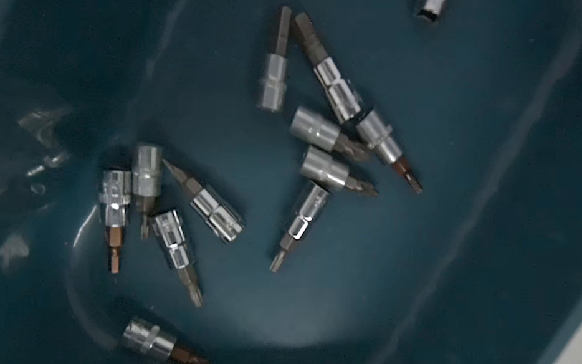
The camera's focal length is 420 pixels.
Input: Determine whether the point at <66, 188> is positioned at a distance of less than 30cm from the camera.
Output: yes
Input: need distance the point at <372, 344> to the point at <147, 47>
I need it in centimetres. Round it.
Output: 14cm
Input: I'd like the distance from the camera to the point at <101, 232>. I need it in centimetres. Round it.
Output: 16cm
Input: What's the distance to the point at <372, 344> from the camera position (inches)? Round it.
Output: 7in
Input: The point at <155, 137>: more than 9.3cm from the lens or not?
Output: yes
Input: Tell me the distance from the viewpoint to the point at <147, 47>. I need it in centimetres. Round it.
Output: 16cm
